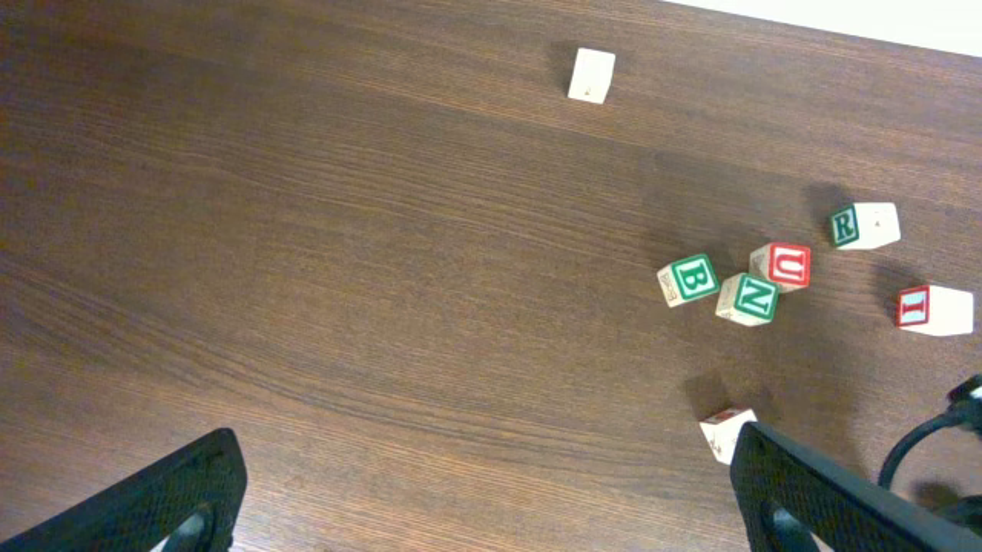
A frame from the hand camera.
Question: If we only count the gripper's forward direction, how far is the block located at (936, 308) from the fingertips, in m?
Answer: 0.245 m in the pointing direction.

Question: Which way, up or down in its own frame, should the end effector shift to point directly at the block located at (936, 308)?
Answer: Shift down.

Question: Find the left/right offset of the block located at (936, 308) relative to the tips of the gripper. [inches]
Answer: Looks like 12.9 in right.

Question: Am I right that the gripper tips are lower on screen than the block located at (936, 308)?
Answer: Yes.

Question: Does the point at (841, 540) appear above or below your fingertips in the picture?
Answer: The point at (841, 540) appears below the fingertips in the picture.

